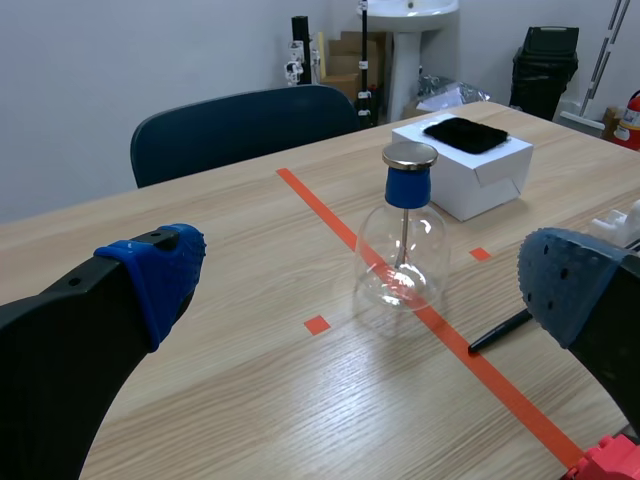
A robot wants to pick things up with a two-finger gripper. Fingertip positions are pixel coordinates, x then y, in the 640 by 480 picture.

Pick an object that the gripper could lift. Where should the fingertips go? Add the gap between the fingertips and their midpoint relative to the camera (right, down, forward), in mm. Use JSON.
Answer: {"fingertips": [[365, 177], [438, 202]], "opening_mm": 72, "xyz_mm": [67, -51, 343]}

